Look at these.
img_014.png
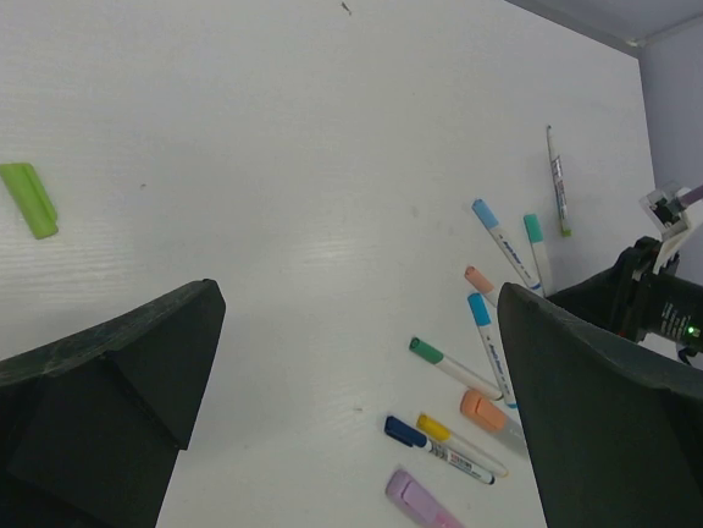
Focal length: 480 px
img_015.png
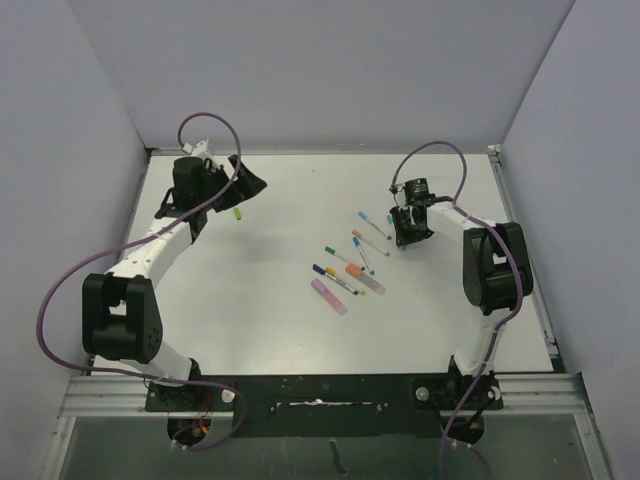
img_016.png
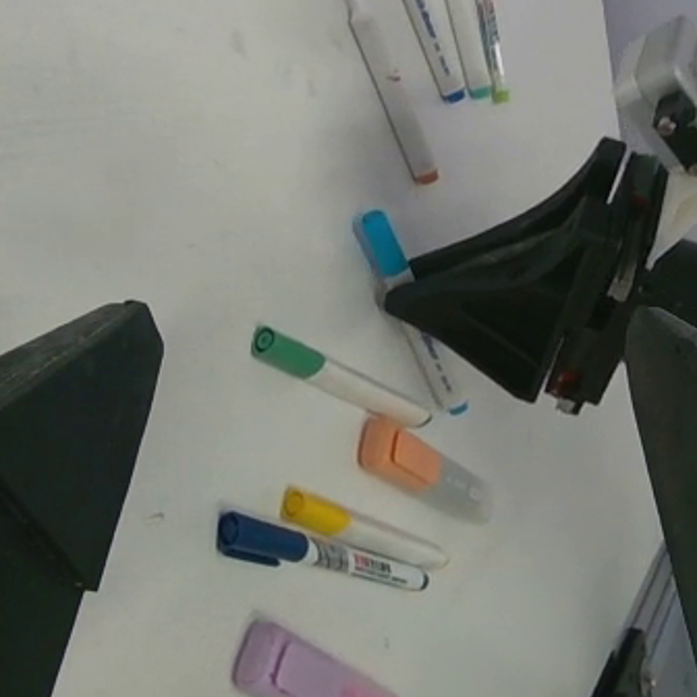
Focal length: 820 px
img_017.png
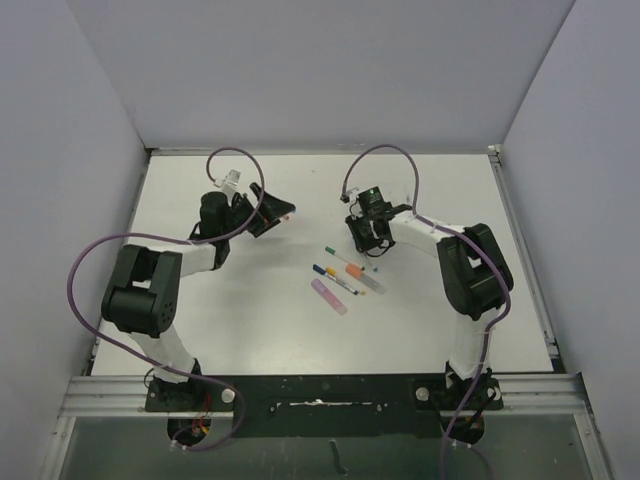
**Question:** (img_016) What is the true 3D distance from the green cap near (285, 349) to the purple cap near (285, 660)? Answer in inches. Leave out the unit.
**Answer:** 4.2

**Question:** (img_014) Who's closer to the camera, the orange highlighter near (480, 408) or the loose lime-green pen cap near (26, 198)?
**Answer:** loose lime-green pen cap

